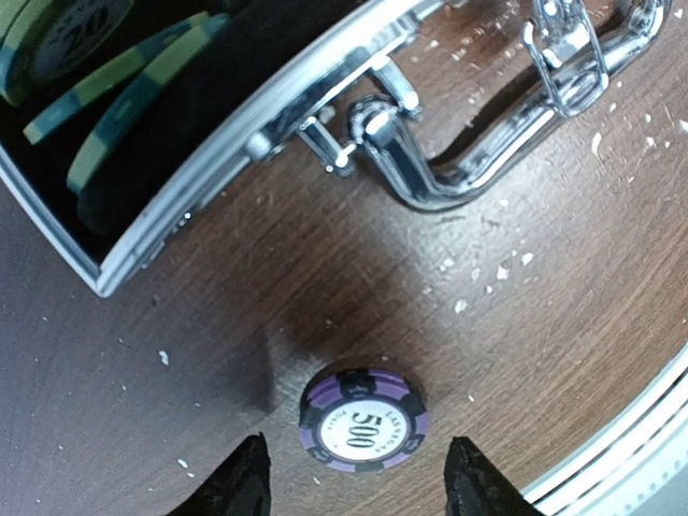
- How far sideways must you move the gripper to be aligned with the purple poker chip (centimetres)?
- Right by 0.2 cm
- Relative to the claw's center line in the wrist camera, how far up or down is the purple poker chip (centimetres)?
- Up by 0.7 cm
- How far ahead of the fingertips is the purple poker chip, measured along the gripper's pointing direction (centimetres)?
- 1.0 cm
